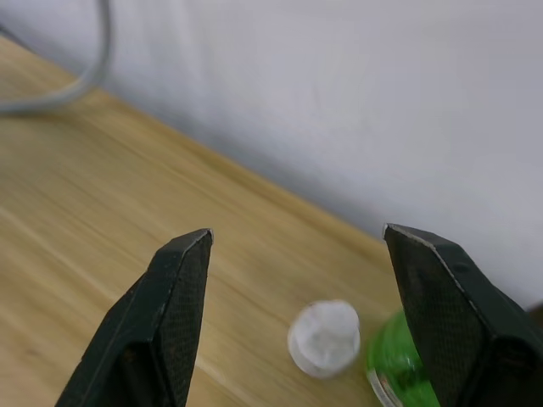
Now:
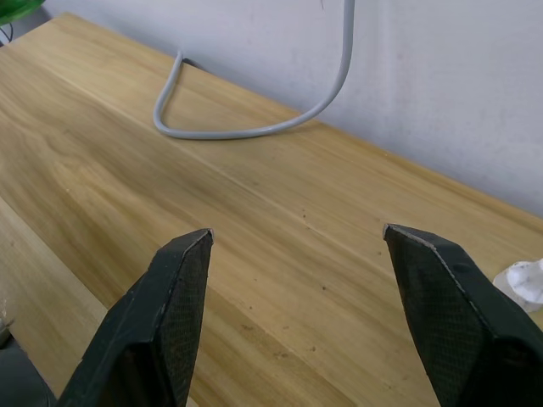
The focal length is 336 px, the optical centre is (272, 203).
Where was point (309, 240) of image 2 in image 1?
[40, 266]
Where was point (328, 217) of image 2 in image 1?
[82, 231]
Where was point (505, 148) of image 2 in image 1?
[329, 142]
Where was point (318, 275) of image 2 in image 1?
[33, 323]
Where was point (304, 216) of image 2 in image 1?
[46, 230]
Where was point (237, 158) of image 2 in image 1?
out of view
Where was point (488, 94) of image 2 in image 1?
[298, 68]
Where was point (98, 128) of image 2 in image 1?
out of view
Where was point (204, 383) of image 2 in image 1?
out of view
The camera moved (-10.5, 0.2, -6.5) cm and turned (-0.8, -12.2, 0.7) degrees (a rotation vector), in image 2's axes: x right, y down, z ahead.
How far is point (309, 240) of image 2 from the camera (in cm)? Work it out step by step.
In image 1: (40, 266)
Lens distortion: small
With the camera's turn undone = (40, 266) rotated by (0.8, 12.2, -0.7) degrees = (134, 257)
Disparity in x = 134 - 309 = -175 px
Pixels from centre = 134 - 272 = -138 px
Depth = (focal length · move right - pixels from centre · move ahead) / disparity = (336 · (-10.5) - (-138) · (-6.5)) / (-175) = (-3528 - 897) / (-175) = -4425 / (-175) = 25.3 cm
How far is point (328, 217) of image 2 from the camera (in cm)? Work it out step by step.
In image 1: (82, 231)
Lens distortion: small
With the camera's turn undone = (82, 231) rotated by (0.8, 12.2, -0.7) degrees = (168, 226)
Disparity in x = 168 - 328 = -160 px
Pixels from centre = 168 - 272 = -104 px
Depth = (focal length · move right - pixels from centre · move ahead) / disparity = (336 · (-10.5) - (-104) · (-6.5)) / (-160) = (-3528 - 676) / (-160) = -4204 / (-160) = 26.3 cm
